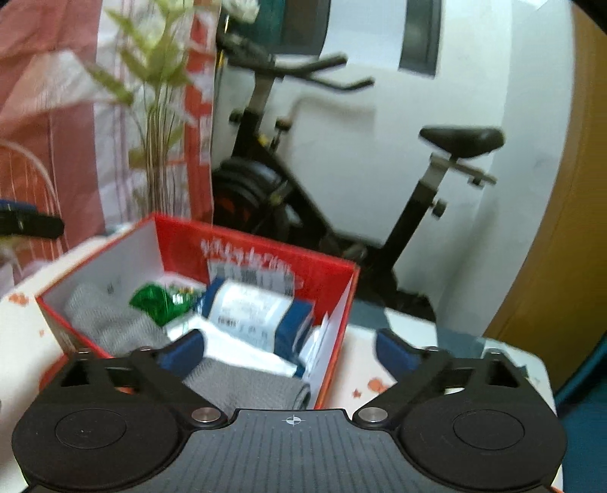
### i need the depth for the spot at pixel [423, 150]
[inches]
34.7

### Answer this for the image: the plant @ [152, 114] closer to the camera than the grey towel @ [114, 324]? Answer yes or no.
no

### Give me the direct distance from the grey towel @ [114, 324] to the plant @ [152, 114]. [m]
0.551

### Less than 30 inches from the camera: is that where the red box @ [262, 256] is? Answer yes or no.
yes

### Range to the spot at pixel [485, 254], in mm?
714

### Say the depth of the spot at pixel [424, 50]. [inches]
31.0

